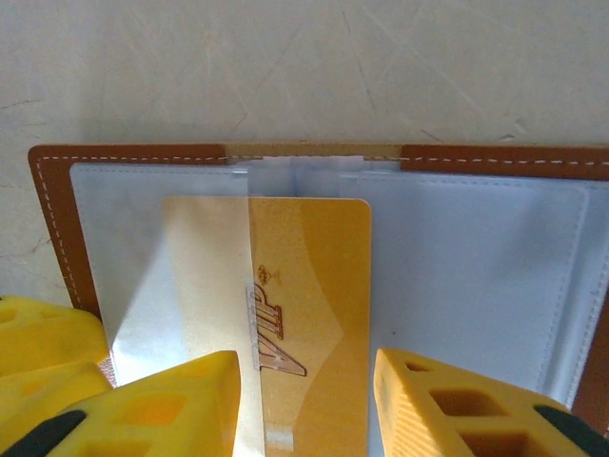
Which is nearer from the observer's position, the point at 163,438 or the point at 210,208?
the point at 163,438

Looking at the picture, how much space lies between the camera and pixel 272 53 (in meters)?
0.09

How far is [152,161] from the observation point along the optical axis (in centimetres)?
10.2

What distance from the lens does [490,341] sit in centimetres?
9.2

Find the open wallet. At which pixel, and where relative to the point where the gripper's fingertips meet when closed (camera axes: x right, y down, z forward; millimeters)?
(476,158), offset (38, -51, -9)

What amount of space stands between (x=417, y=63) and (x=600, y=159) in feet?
0.14

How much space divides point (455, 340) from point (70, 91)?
0.406ft

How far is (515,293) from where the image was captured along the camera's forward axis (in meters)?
0.09

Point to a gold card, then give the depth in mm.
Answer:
[310, 276], 95 mm

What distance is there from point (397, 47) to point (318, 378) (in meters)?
0.09

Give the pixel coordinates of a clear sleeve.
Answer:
(144,248)

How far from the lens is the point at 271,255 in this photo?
0.10 meters

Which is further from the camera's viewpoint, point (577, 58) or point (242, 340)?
point (242, 340)

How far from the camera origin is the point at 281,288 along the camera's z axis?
3.85 inches

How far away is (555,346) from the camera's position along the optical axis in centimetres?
9.1

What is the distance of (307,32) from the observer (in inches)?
3.37

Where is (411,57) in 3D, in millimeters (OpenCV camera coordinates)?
(25, -38, 82)

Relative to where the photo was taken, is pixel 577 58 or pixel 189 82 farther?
pixel 189 82

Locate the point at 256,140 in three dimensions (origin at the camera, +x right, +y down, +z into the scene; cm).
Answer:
(-1.1, -2.3, 9.7)

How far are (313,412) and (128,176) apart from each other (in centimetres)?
8.6
